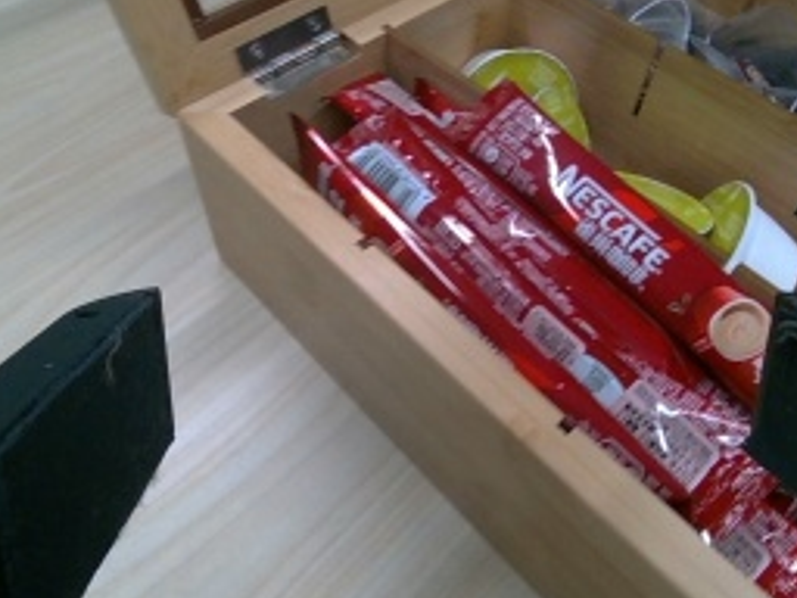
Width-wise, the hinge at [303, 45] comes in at 1.9 cm.
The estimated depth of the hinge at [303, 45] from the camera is 23.6 cm.
